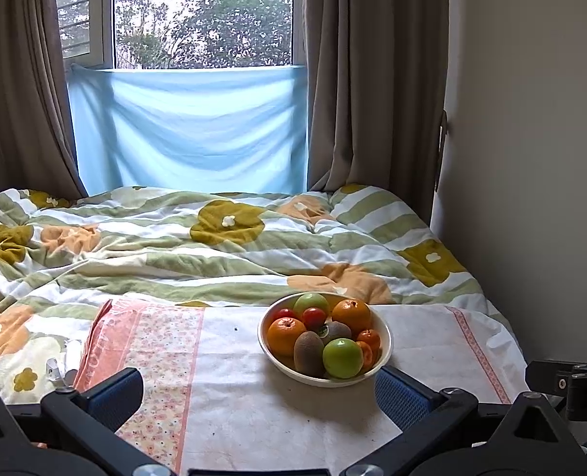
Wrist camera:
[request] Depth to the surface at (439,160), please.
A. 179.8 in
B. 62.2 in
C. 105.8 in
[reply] B
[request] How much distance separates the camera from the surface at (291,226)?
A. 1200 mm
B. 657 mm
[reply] A
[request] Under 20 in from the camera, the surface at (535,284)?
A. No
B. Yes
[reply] A
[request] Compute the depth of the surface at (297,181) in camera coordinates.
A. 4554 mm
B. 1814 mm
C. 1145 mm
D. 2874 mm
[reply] B
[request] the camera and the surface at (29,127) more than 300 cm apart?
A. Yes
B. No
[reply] B
